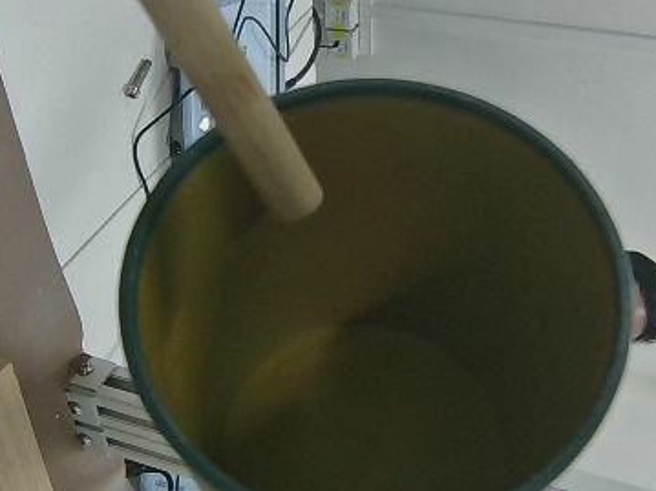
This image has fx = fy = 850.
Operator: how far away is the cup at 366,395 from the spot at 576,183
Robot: about 2.9 inches
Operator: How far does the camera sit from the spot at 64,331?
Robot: about 21.6 inches
